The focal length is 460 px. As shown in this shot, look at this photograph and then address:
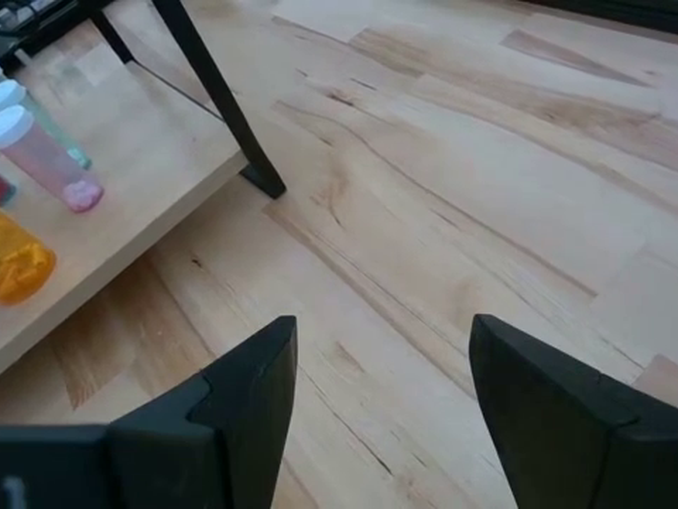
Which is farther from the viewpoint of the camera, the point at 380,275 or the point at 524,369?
the point at 380,275

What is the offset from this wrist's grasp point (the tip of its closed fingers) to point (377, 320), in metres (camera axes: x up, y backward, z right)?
(-0.013, -0.117, 0.008)

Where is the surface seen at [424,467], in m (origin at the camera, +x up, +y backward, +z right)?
(-0.085, -0.183, 0.034)

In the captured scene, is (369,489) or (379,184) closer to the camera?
(369,489)

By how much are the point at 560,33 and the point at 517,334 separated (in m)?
0.29

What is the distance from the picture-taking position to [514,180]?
9.80 inches

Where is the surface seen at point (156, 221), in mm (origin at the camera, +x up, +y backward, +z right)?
(18, -258, -102)

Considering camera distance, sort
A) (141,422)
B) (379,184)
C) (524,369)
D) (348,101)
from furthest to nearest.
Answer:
(348,101) → (379,184) → (524,369) → (141,422)

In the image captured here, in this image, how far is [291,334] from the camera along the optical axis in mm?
97

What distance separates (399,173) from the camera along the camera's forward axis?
0.910ft

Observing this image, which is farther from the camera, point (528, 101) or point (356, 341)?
point (528, 101)

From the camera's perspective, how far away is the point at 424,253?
240 millimetres

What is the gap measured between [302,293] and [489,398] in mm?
162

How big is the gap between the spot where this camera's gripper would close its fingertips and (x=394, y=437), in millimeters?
102

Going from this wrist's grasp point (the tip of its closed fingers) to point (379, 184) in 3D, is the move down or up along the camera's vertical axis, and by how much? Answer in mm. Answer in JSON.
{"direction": "up", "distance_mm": 61}

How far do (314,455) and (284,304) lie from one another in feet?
0.26

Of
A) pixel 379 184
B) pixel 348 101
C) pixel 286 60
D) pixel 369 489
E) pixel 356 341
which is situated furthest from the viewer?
pixel 286 60

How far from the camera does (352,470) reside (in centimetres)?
19.0

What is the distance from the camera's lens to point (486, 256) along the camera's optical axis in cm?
22.8

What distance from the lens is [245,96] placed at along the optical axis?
0.38 meters

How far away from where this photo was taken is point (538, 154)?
0.25 meters

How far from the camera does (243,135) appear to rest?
0.27 metres

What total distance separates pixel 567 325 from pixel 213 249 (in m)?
0.20

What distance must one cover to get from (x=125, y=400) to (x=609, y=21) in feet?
1.22

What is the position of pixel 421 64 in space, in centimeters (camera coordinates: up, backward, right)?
(13.7, -33.1, 5.9)

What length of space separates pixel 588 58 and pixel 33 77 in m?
0.60

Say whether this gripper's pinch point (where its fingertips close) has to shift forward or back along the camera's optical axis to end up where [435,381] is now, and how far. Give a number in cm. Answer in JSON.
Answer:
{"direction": "forward", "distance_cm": 9.2}
